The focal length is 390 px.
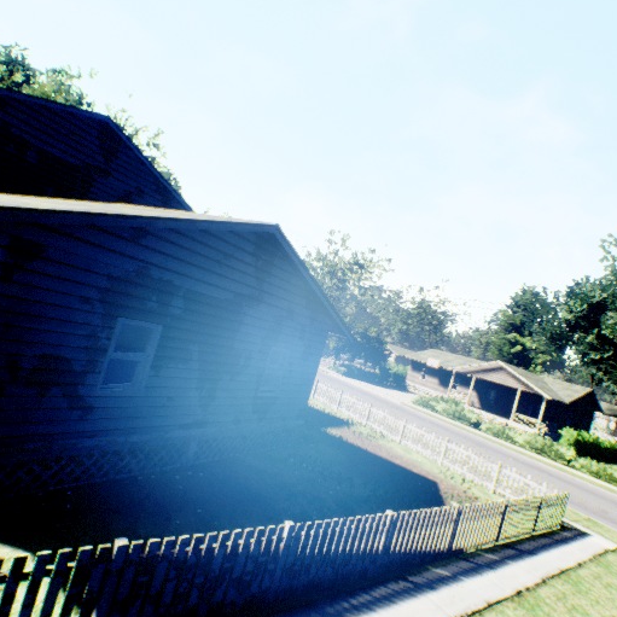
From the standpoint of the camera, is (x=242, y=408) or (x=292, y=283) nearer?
(x=242, y=408)

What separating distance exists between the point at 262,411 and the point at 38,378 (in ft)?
21.7

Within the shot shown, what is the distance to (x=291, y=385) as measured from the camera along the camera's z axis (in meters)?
13.3

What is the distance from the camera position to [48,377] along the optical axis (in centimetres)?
695

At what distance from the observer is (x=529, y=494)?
14286 mm

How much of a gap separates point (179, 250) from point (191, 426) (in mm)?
4497

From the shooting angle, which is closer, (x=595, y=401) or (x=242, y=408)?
(x=242, y=408)

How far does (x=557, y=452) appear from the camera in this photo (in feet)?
88.2

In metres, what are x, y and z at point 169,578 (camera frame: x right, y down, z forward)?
(-1.77, 3.48, 4.92)

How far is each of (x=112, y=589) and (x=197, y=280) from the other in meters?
6.07

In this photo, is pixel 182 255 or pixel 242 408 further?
pixel 242 408

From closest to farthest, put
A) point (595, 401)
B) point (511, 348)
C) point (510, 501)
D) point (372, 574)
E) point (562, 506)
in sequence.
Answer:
point (372, 574)
point (510, 501)
point (562, 506)
point (595, 401)
point (511, 348)

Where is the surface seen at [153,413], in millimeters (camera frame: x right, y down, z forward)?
(-3520, 2421, 8902)

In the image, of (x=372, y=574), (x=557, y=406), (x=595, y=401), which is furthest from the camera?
(x=595, y=401)

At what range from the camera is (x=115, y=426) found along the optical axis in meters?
8.18

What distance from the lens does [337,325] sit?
14541 millimetres

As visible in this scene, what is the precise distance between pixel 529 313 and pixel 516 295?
2650 cm

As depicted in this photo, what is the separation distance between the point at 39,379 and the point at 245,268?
514cm

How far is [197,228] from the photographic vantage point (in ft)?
26.9

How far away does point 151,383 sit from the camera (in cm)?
868

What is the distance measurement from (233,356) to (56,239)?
17.0ft

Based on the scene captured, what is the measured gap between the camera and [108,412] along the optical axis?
26.2ft

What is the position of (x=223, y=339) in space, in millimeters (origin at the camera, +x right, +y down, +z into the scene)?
(-2202, 846, 10208)
